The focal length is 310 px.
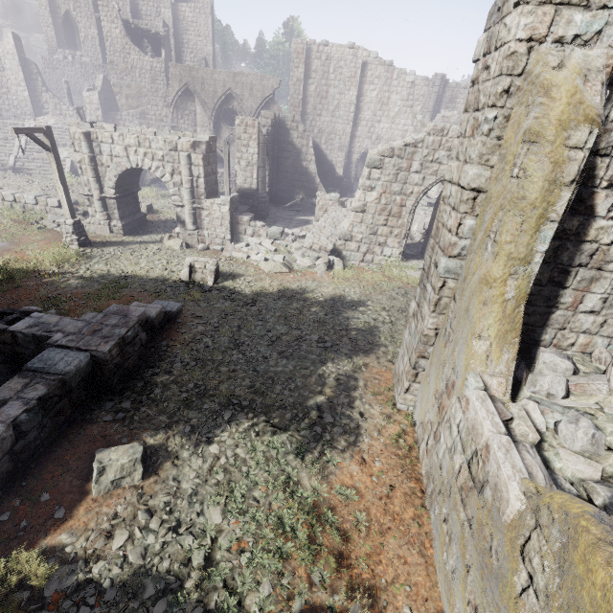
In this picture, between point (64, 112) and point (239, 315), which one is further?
point (64, 112)

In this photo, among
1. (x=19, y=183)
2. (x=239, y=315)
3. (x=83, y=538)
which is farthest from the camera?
(x=19, y=183)

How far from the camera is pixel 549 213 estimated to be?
3.97m

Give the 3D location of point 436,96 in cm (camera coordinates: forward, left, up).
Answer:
(3462, -1466, 2375)

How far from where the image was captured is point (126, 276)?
12.1m

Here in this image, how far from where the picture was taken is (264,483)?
5.14 m

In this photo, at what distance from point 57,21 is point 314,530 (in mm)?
61079

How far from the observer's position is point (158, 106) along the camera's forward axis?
29531mm

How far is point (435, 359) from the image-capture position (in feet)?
19.2

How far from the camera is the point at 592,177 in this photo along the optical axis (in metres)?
4.62

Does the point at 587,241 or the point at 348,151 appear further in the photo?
the point at 348,151

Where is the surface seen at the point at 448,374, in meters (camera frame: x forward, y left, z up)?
(5.19, -2.41, -1.16)

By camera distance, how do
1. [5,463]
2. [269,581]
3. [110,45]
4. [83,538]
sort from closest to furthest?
[269,581], [83,538], [5,463], [110,45]

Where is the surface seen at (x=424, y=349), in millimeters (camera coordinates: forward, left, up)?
(6109, -2358, -850)

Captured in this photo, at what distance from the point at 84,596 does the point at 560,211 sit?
765 centimetres

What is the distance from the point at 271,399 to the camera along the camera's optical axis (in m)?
6.72

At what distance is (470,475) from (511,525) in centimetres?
98

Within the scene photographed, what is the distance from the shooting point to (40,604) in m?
3.62

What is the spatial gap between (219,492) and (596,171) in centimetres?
763

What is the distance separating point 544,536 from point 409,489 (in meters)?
3.08

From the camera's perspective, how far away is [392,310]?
1135cm

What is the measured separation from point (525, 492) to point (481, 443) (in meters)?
0.88

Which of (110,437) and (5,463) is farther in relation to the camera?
(110,437)
